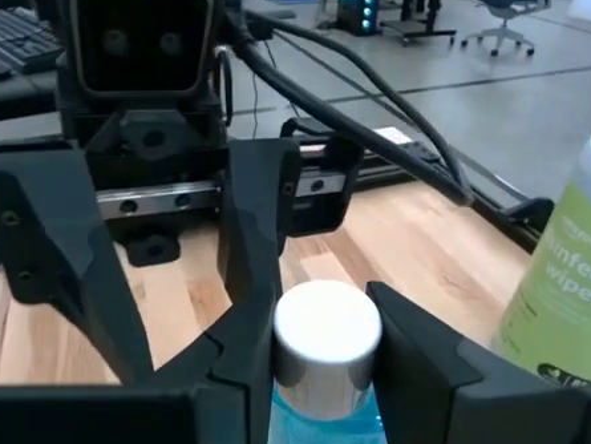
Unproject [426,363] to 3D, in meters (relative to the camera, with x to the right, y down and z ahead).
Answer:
(0.020, 0.022, 0.067)

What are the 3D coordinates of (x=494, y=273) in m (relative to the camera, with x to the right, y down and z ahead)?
(0.230, 0.059, 0.506)

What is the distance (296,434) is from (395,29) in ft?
16.80

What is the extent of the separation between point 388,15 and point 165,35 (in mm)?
5359

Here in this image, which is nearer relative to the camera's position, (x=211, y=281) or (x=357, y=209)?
(x=211, y=281)

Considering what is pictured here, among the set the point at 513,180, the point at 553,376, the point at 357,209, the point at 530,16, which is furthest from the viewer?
the point at 530,16

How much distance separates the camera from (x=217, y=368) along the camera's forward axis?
0.206 feet

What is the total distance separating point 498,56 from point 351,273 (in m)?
4.66

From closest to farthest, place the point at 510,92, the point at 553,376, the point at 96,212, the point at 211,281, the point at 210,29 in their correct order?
the point at 96,212 → the point at 210,29 → the point at 553,376 → the point at 211,281 → the point at 510,92

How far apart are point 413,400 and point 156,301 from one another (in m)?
0.41

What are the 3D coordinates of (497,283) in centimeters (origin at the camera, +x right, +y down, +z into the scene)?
(22.7, 7.0, 49.2)

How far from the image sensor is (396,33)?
4.68 m

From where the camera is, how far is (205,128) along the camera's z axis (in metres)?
0.17

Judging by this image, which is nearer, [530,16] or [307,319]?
[307,319]

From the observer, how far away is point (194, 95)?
16.6 cm

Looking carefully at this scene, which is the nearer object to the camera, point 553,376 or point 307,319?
point 307,319

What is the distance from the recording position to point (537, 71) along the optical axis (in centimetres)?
405.0

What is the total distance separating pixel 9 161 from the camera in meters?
0.12

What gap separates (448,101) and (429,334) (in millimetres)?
3613

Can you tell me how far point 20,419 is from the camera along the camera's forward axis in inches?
1.32

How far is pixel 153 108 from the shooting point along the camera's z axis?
16.3cm

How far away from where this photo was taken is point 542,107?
335.5 centimetres
